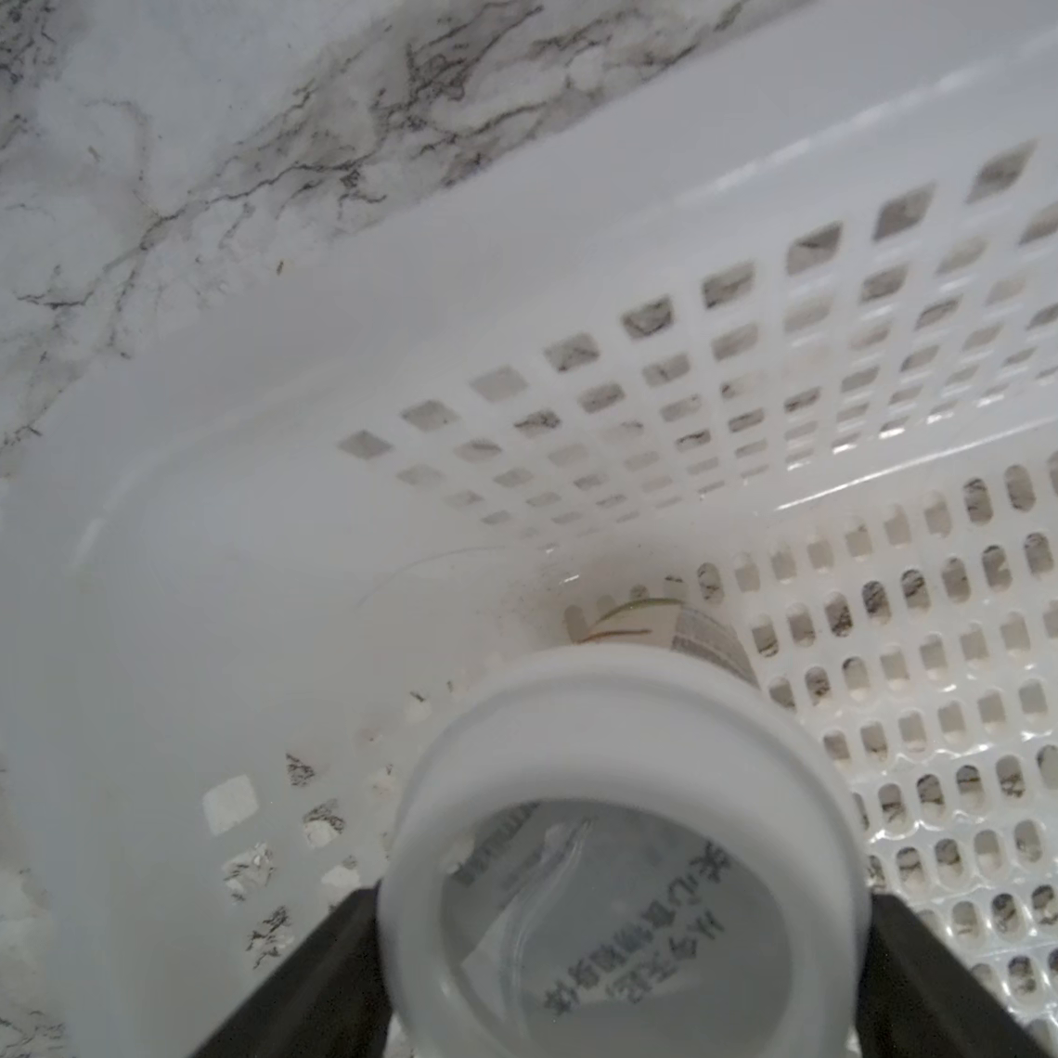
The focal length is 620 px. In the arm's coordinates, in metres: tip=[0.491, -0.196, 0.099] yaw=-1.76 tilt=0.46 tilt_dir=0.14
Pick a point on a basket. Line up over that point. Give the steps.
Basket: at (973, 341)
Where the gripper would land: (620, 921)
Error right in the image ~ 0.058 m
Error up in the image ~ 0.086 m
Image right, in the arm's axes = (cos(yaw), sin(yaw)) = (cos(-1.76), sin(-1.76)) = (-0.188, -0.982)
Image up, in the arm's axes = (-sin(yaw), cos(yaw)) = (0.982, -0.188)
Move = error right * image right + error up * image up = 0.058 * (-0.188, -0.982) + 0.086 * (0.982, -0.188) = (0.074, -0.073) m
Goal = tip + move = (0.491, -0.196) + (0.074, -0.073) = (0.565, -0.269) m
Length of the move = sqrt(0.074**2 + (-0.073)**2) = 0.104 m
Lined up to begin with (within 0.02 m)? 0.104 >= 0.02, so no
